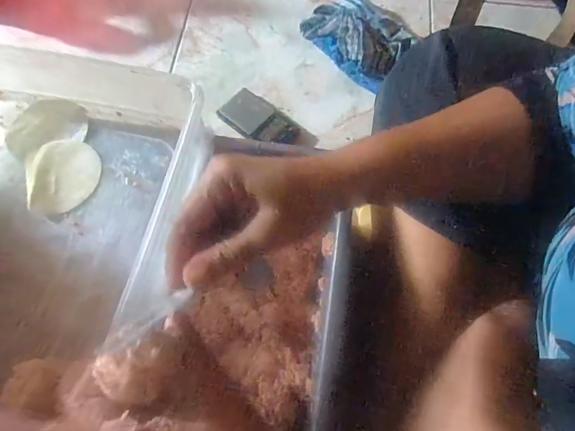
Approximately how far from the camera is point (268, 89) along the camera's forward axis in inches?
22.14

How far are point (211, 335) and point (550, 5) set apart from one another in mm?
742

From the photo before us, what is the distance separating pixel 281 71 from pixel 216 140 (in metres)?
0.245

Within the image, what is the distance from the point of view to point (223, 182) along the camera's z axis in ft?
0.727

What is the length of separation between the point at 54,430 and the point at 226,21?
0.602 metres

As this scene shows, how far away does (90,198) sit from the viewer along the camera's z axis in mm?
360

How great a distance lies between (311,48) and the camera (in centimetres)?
58.9

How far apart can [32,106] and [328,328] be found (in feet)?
1.215

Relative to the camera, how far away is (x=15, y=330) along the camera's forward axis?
0.318 m

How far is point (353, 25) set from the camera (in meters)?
0.544

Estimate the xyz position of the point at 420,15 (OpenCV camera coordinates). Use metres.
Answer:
(0.223, -0.334, 0.617)

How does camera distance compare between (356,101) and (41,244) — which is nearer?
(41,244)

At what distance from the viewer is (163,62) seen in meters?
0.595

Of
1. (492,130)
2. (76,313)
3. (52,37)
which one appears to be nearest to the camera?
(492,130)

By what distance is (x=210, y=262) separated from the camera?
0.721 feet

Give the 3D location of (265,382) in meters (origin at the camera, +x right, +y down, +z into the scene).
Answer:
(-0.019, 0.146, 0.330)

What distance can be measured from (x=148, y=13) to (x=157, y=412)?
62.9 centimetres

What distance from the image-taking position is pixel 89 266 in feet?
1.121

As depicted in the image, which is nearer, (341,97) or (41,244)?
(41,244)

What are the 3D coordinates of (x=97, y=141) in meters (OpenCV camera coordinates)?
(-0.185, -0.073, 0.380)

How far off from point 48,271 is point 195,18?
0.466 m

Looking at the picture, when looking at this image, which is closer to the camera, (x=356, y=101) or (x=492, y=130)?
(x=492, y=130)

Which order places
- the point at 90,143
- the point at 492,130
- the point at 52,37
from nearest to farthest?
the point at 492,130, the point at 90,143, the point at 52,37
